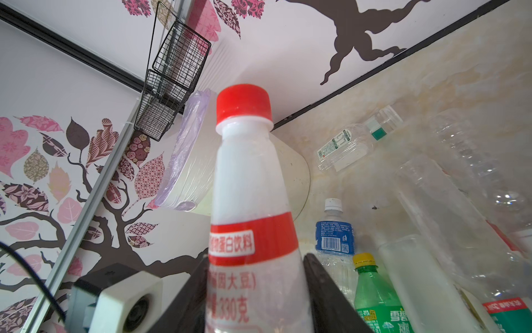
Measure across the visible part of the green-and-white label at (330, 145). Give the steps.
Physical size ≈ 7.6 cm
Edge pixels: (318, 155), (350, 132)
Size in the image = √((350 - 318)² + (155 - 132)²) = 39 px
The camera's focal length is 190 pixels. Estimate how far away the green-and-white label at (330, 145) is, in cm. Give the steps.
Depth = focal length · physical size / size in the image = 190 · 7.6 / 39 = 37.0 cm
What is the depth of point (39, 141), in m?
0.53
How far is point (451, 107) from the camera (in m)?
0.29
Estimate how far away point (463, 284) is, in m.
0.19
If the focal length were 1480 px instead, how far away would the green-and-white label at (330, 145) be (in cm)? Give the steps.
Depth = focal length · physical size / size in the image = 1480 · 7.6 / 39 = 288.4 cm
